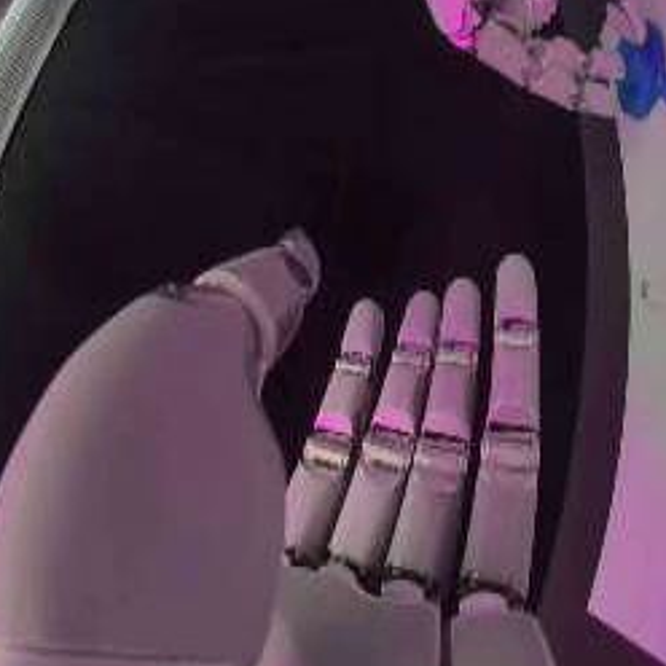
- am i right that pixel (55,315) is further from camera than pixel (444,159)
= Yes
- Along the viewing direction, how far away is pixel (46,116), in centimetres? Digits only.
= 89.8
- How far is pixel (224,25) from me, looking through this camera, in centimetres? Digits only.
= 77.0
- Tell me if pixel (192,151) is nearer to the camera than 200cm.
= Yes
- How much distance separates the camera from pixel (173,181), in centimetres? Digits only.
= 70.4
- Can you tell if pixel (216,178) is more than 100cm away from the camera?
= No
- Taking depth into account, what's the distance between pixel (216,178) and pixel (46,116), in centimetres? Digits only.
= 83.1
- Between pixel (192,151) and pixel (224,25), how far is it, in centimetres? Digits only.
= 31.9
